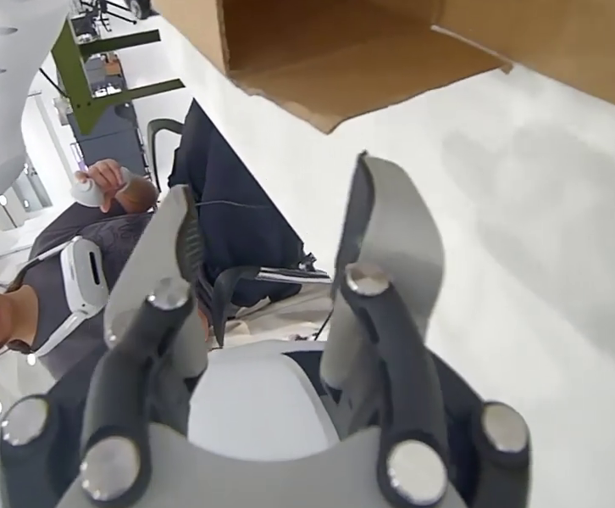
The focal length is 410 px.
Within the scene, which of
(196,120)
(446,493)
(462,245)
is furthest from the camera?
(196,120)

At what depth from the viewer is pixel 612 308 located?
0.128 metres

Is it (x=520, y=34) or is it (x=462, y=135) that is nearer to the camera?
(x=520, y=34)

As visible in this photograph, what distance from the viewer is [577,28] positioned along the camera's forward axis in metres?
0.092

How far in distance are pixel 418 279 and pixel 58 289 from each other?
2.899 ft

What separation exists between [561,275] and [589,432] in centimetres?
6.5

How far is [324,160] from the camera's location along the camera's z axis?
0.263m

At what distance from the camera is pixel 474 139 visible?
0.147m

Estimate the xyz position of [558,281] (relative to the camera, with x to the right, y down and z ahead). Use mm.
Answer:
(86, 9, 142)

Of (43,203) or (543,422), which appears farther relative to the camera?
(43,203)

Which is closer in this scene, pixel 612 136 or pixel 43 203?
pixel 612 136

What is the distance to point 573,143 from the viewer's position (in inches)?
4.53

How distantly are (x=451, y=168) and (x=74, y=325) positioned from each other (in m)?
0.821

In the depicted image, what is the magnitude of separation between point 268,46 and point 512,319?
0.142 meters

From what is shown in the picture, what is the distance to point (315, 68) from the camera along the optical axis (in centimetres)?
11.2

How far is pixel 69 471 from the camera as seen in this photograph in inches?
2.67

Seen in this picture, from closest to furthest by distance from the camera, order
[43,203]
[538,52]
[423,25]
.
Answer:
[538,52] < [423,25] < [43,203]

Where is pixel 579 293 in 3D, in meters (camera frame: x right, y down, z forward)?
(0.089, 0.013, 0.137)

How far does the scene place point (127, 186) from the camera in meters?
0.900

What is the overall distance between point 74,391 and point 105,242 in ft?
2.866

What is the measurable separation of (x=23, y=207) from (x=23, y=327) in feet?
19.920

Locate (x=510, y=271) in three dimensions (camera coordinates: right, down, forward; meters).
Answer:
(0.078, 0.006, 0.161)

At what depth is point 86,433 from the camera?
0.065 meters
